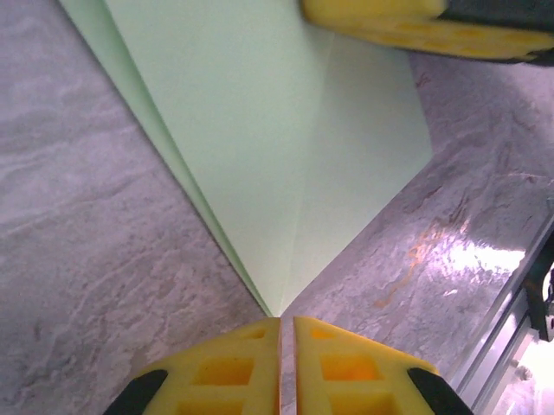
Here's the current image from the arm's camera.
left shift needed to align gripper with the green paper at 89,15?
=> yes
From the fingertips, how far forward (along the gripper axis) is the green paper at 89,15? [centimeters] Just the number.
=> 0.8
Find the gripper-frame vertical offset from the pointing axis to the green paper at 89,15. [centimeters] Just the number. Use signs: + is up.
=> 7.8
